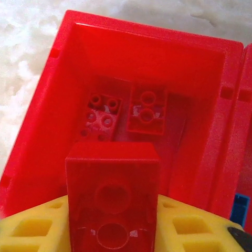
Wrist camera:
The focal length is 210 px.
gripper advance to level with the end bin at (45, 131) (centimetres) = 6.1
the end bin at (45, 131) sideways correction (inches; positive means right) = -1.7
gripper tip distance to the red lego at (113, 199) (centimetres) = 2.4
